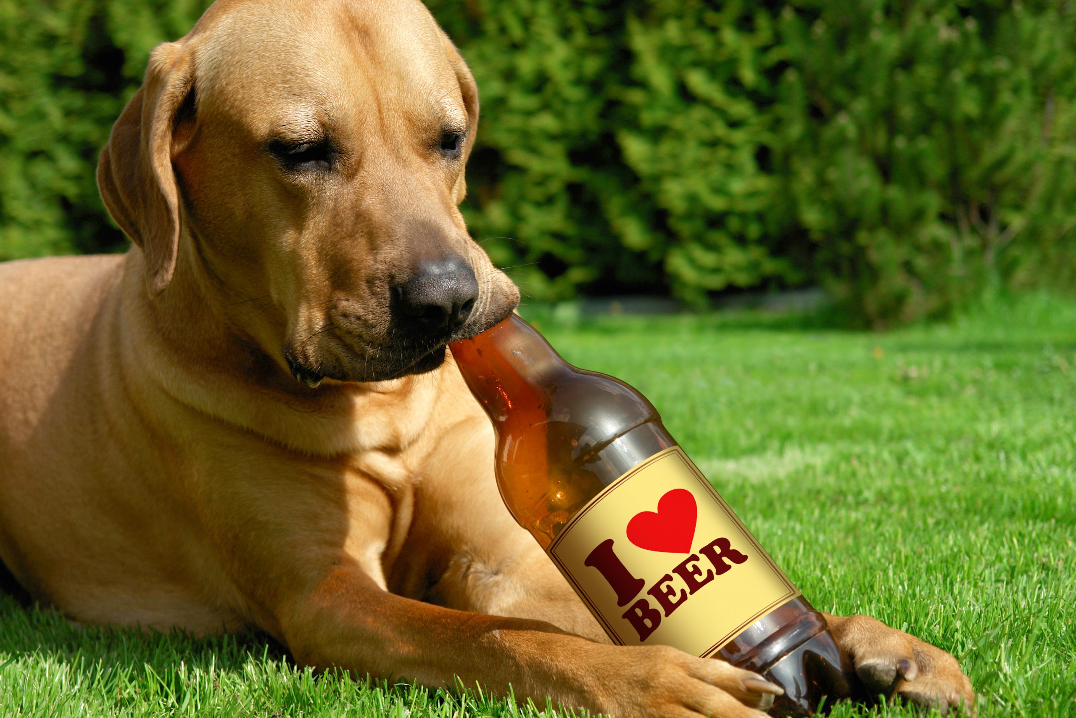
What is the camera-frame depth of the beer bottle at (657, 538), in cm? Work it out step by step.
Edges: (478, 334), (788, 715)
True span across the line of sight: about 24.8 cm
Span in the image = sqrt((788 - 478)^2 + (715 - 334)^2) = 491 px
Focal length: about 1940 px
Distance = focal length * true span / span in the image = 1940 * 24.8 / 491 = 98.0 cm
